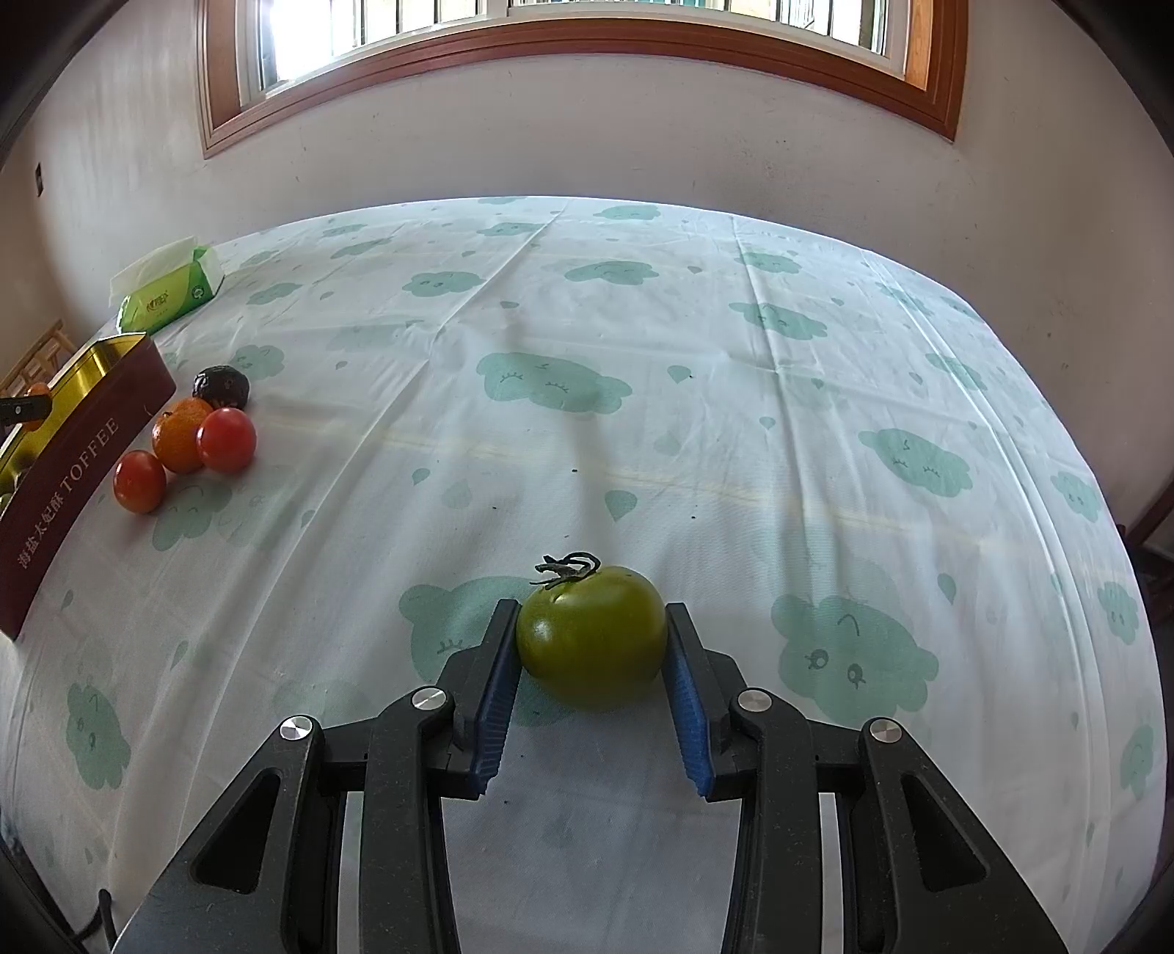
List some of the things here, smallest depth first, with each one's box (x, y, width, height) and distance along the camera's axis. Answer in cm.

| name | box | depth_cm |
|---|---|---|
| red cherry tomato | [196, 407, 60, 66] | 15.1 |
| dark black tomato | [192, 365, 57, 45] | 17.3 |

